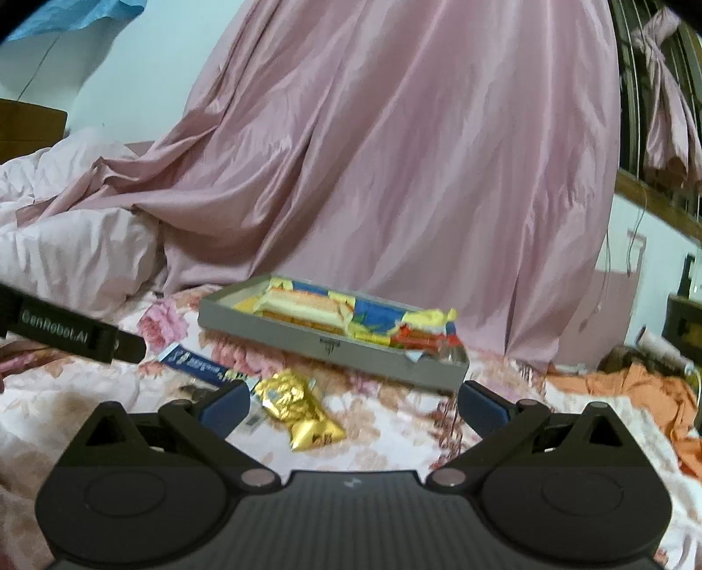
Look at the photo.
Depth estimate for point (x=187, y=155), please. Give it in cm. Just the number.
56.9
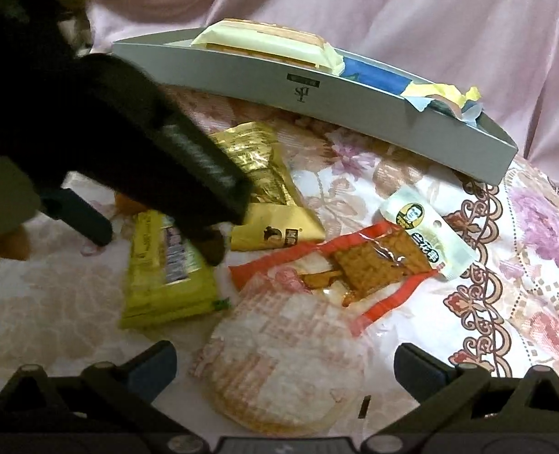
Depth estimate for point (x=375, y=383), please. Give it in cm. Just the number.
15.6
